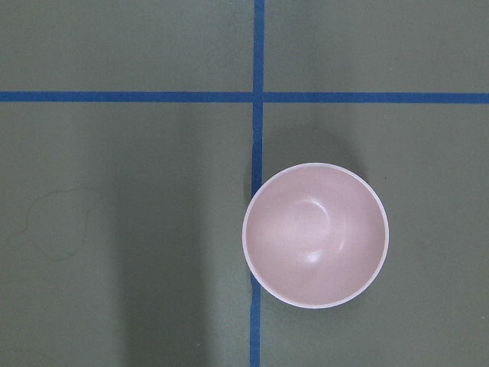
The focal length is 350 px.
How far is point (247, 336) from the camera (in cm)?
35.9
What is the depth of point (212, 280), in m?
0.357
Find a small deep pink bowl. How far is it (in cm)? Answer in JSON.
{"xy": [316, 227], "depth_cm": 34.9}
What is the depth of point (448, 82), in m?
0.346
